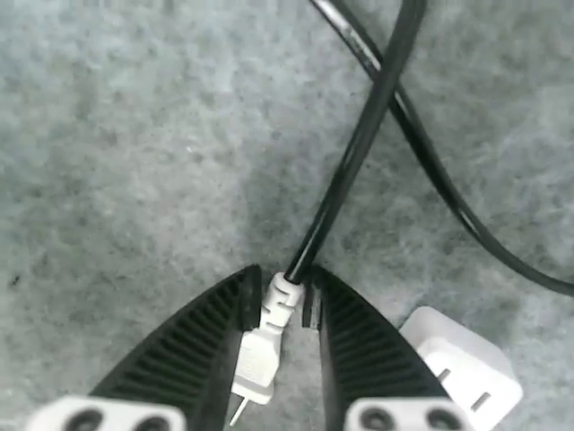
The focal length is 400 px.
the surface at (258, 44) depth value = 10 cm
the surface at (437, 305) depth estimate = 12 cm
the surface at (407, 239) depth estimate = 11 cm
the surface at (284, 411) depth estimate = 14 cm
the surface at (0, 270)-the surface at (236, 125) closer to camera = The surface at (236, 125)
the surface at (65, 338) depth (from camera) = 14 cm
